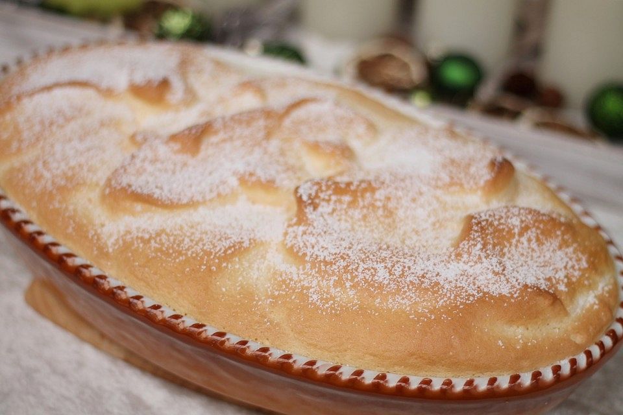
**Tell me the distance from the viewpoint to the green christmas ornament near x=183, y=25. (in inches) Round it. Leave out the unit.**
27

